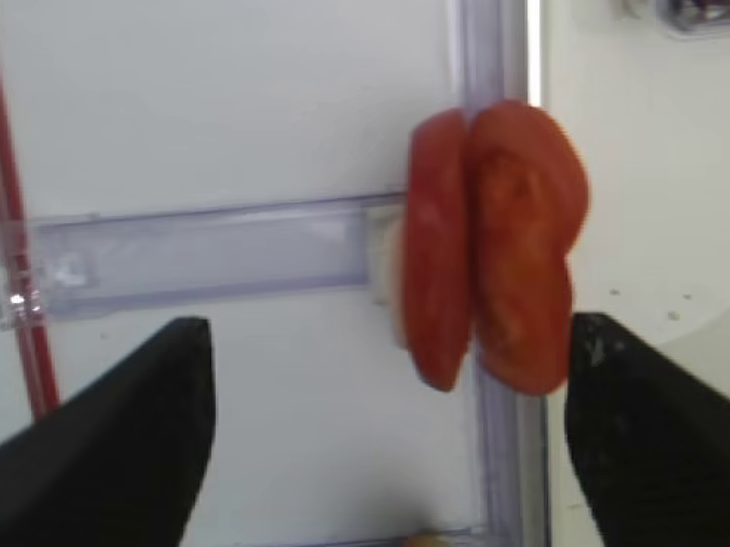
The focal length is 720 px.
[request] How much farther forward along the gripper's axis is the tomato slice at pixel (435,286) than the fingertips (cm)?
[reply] roughly 7.2 cm
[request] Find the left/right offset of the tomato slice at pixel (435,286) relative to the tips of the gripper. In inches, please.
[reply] right by 0.5 in
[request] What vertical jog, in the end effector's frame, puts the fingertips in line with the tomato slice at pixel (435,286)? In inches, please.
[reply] down by 0.9 in
